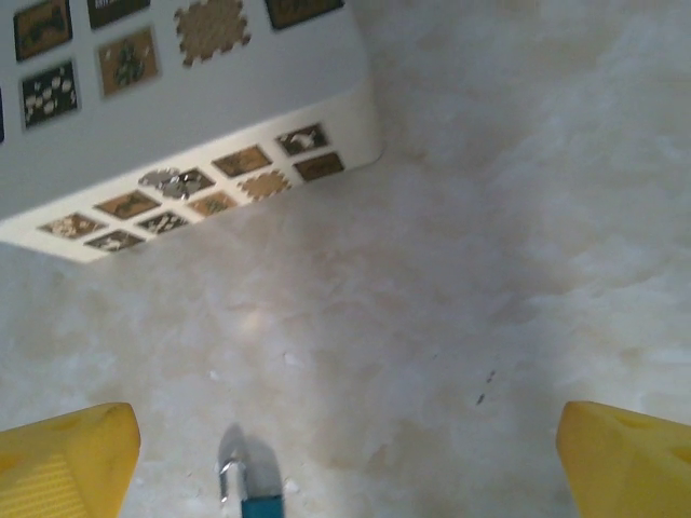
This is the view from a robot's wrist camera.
Camera distance of point 392,411?
about 0.246 meters

Distance between the box near 184,96 and point 243,73 please
about 0.033 meters

I'd like the distance from the camera to the box near 184,96.
about 0.217 meters

depth check: point 23,379 beyond point 243,73? Yes or no?
yes

which is nearer, point 368,436 or point 111,240
point 368,436

What's the distance from my viewpoint to point 502,205?
about 0.259 meters

Tell me how far into the scene point 652,205 sits, measured from the camera.
about 0.242 meters

